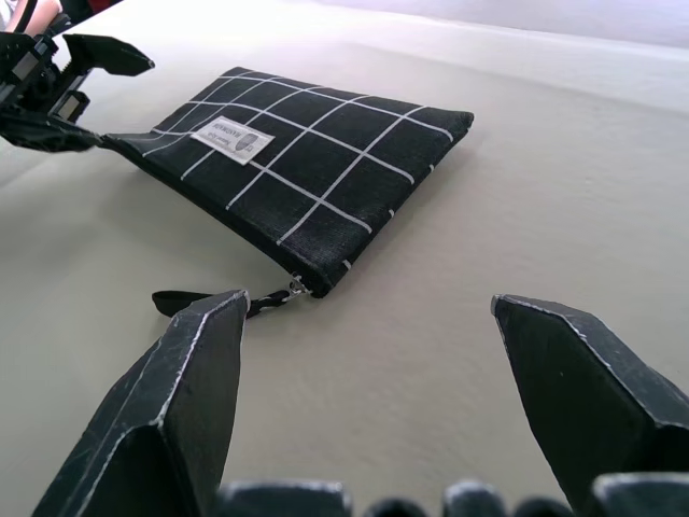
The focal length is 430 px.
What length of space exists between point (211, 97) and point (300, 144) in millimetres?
115

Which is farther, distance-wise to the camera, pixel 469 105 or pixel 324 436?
pixel 469 105

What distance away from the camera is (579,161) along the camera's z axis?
0.223 m

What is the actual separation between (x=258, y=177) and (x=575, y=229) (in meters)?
0.163

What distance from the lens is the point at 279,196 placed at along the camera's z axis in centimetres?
22.5

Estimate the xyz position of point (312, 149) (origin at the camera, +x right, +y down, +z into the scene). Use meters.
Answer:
(-0.015, -0.062, 0.243)

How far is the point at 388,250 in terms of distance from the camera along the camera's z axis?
0.207 m

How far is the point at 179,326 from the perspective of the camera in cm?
7.3

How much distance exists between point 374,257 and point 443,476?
0.334 ft

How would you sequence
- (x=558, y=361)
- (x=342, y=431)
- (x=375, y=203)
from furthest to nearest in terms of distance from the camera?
(x=375, y=203), (x=342, y=431), (x=558, y=361)

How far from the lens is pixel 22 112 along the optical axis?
0.275 m

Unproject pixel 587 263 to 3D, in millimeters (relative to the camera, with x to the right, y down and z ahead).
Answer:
(106, 2, 181)

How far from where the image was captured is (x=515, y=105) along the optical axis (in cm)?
26.4

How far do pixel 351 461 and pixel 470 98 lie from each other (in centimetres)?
23.4

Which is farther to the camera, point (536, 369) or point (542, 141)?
point (542, 141)

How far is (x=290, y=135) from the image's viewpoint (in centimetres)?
25.6

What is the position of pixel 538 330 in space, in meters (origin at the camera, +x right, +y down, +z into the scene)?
(0.039, 0.014, 0.082)

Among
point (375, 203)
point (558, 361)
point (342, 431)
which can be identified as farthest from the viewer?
point (375, 203)

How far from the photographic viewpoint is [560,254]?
18.8 cm

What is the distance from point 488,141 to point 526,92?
58 mm

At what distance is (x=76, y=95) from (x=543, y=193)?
1.082 ft

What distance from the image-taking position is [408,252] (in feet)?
0.669
